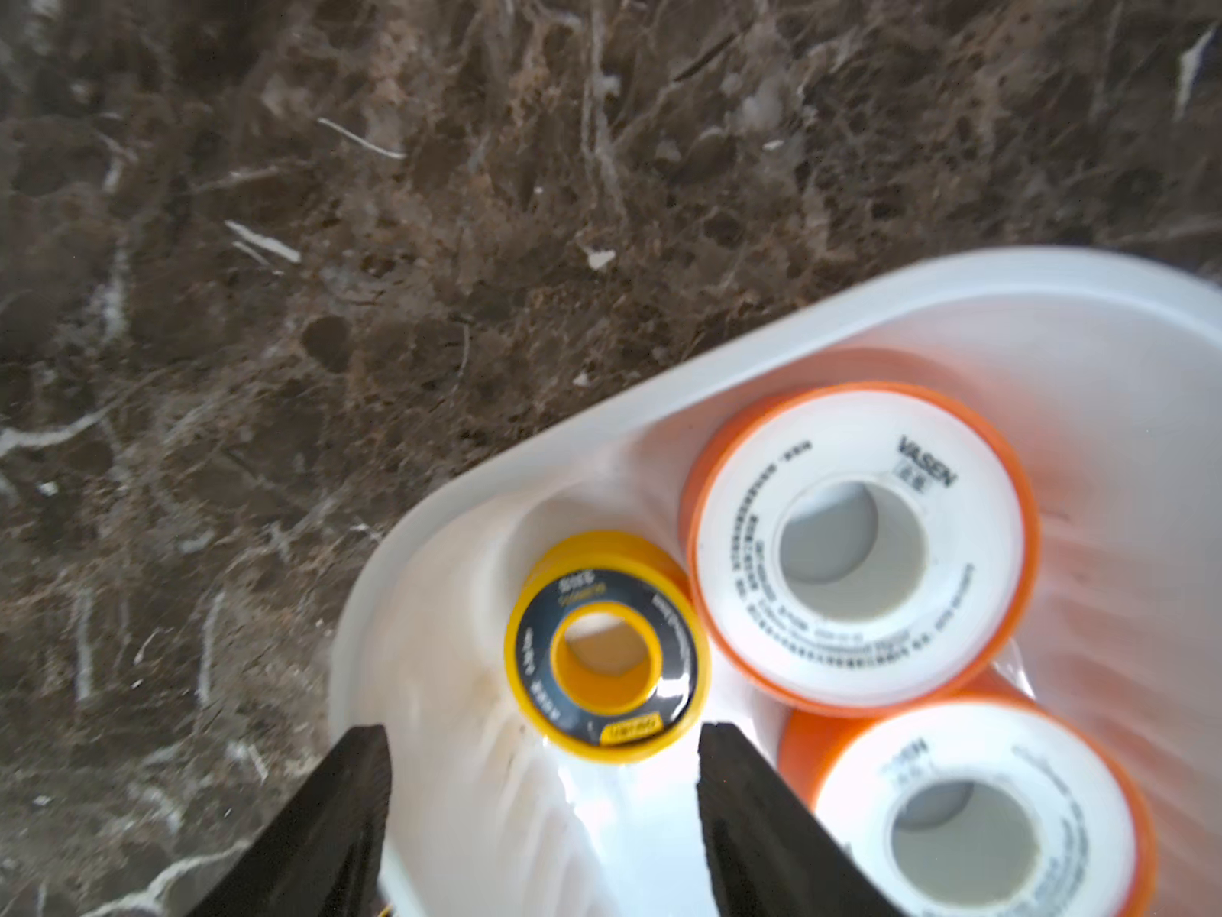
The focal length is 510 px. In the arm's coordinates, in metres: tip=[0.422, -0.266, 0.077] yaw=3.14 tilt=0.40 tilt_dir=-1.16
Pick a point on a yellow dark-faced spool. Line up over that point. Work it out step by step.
Yellow dark-faced spool: at (614, 717)
Spot straight below the gripper: (566, 645)
Error right in the picture ≈ 0.013 m
Error up in the picture ≈ -0.018 m
Picture right, in the arm's axes = (cos(yaw), sin(yaw)) = (cos(3.14), sin(3.14)) = (-1.000, 0.002)
Picture up, in the arm's axes = (-sin(yaw), cos(yaw)) = (-0.002, -1.000)
Move = error right × picture right + error up × picture up = 0.013 × (-1.000, 0.002) + (-0.018) × (-0.002, -1.000) = (-0.013, 0.018) m
Goal = tip + move = (0.422, -0.266) + (-0.013, 0.018) = (0.409, -0.248) m
Length of the move = √((-0.013)² + 0.018²) = 0.022 m
Lined up before the move (within 0.02 m)? 0.022 ≥ 0.02, so no
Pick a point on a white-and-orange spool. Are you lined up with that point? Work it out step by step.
White-and-orange spool: at (868, 472)
Spot straight below the gripper: (566, 645)
Error right in the picture ≈ 0.068 m
Error up in the picture ≈ 0.045 m
Picture right, in the arm's axes = (cos(yaw), sin(yaw)) = (cos(3.14), sin(3.14)) = (-1.000, 0.002)
Picture up, in the arm's axes = (-sin(yaw), cos(yaw)) = (-0.002, -1.000)
Move = error right × picture right + error up × picture up = 0.068 × (-1.000, 0.002) + 0.045 × (-0.002, -1.000) = (-0.068, -0.045) m
Goal = tip + move = (0.422, -0.266) + (-0.068, -0.045) = (0.354, -0.311) m
Length of the move = √((-0.068)² + (-0.045)²) = 0.082 m
Lined up (within 0.02 m)? 0.082 ≥ 0.02, so no
